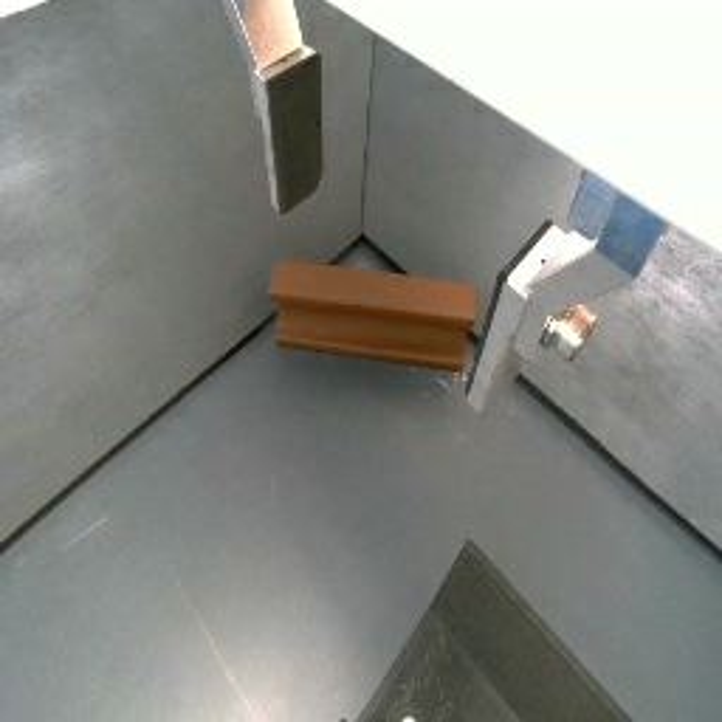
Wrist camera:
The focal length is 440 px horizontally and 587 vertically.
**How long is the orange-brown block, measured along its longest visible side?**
Around 5.7 in.

